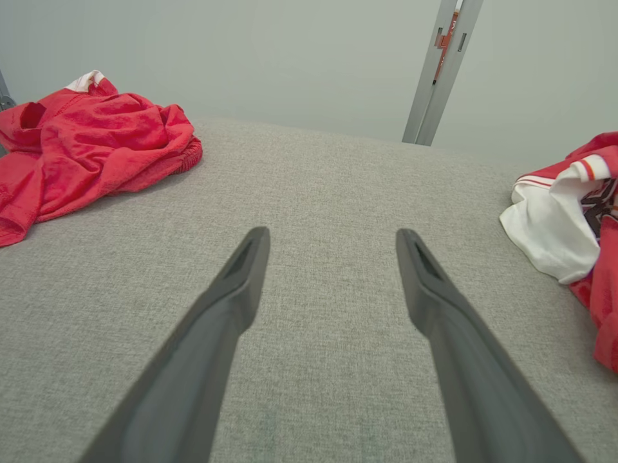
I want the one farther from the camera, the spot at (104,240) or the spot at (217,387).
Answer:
the spot at (104,240)
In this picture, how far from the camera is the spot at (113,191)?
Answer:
about 269 mm
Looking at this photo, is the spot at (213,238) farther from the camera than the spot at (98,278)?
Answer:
yes
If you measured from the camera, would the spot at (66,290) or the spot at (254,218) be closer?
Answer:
the spot at (66,290)
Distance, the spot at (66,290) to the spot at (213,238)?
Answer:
about 97 mm
